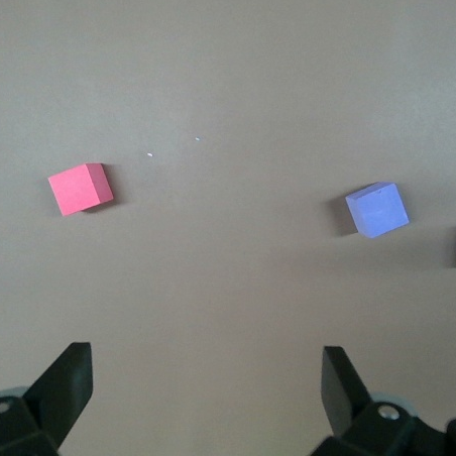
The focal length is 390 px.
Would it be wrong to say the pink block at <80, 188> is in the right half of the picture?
Yes.
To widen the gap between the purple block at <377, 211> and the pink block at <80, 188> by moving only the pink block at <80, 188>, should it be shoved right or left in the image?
Left.
